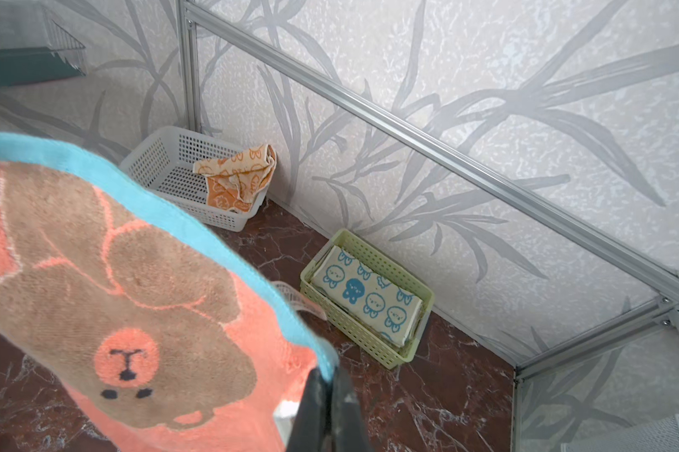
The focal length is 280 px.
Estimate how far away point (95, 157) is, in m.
0.116
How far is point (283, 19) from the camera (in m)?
0.639
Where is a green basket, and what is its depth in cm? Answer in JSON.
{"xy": [389, 355], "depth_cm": 62.0}
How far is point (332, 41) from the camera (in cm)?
61.1
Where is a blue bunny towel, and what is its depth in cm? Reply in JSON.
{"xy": [383, 306], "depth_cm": 69.5}
